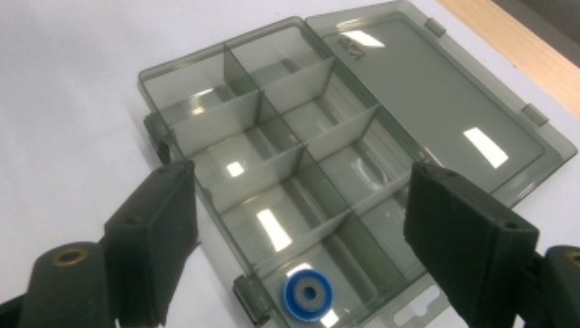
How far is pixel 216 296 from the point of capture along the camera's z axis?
204 mm

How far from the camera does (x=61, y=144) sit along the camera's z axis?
0.770 feet

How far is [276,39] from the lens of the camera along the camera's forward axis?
276mm

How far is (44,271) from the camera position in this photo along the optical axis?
5.8 cm

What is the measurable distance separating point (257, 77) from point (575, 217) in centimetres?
26.0

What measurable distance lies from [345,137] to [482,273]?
0.596ft

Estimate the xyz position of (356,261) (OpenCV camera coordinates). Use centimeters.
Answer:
(4.1, 6.1, 22.5)

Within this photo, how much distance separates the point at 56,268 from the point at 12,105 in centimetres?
25.2

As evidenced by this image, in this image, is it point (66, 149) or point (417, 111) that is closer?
point (66, 149)

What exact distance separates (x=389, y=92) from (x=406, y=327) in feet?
0.611

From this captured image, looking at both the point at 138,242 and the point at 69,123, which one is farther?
the point at 69,123

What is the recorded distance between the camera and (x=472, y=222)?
76 millimetres

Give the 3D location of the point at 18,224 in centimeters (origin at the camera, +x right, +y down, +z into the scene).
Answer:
(-16.5, 3.7, 20.6)

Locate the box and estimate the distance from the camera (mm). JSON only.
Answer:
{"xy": [267, 234], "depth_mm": 227}

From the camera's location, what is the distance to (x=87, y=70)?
268 mm

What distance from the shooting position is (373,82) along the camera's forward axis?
0.300 m

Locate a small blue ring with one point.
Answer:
(307, 296)

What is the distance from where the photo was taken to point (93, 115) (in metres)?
0.250
